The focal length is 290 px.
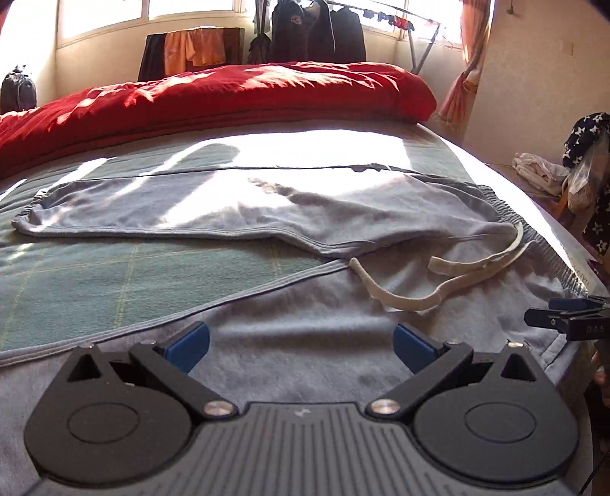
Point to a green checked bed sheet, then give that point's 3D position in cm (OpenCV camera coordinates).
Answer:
[96, 279], at (-22.3, 2.3, 24.9)

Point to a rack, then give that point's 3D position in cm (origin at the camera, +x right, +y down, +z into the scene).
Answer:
[421, 56], at (105.4, -177.0, 187.0)

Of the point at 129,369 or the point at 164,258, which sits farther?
the point at 164,258

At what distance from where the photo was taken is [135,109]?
22.63 inches

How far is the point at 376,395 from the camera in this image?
189 mm

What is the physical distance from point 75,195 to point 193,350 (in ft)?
1.533

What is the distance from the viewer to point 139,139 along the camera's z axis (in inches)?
23.88

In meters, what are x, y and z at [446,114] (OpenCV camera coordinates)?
(1.123, -1.108, 1.792)

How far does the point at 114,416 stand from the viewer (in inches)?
1.87

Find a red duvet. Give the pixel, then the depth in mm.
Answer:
(228,99), 655 mm

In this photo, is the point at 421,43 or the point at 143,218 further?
the point at 421,43

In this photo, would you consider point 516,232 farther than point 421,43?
No

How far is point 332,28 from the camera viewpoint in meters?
1.274

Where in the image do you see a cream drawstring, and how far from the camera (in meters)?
[438, 293], 0.255 meters

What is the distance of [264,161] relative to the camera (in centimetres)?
49.7

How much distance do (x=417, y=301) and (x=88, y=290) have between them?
1.088 ft

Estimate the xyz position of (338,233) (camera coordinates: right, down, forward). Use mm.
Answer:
(43, -29, 330)

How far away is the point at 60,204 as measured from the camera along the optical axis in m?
0.359

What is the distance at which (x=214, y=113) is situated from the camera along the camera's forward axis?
66.1 cm

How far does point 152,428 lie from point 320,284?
0.749ft

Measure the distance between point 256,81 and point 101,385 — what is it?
2.746 feet
